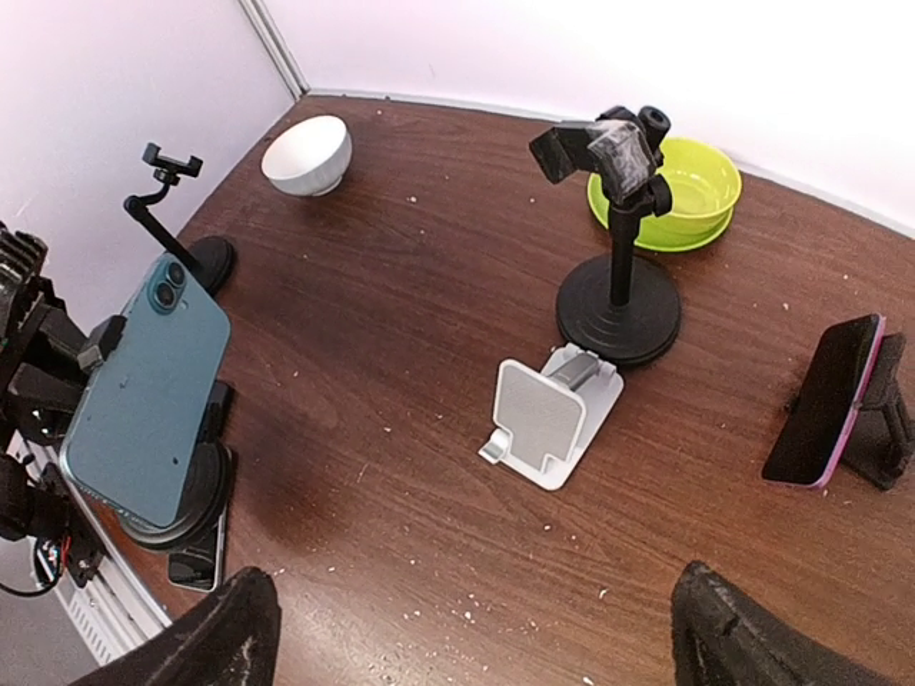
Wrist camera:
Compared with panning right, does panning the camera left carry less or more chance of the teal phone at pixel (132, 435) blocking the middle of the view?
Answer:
More
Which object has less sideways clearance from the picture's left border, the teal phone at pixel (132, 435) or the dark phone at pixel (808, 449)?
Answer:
The teal phone
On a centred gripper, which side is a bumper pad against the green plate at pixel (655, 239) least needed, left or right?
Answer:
Left
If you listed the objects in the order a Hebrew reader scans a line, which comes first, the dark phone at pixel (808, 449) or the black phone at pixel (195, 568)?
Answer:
The dark phone
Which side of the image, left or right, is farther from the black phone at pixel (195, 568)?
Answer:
Right
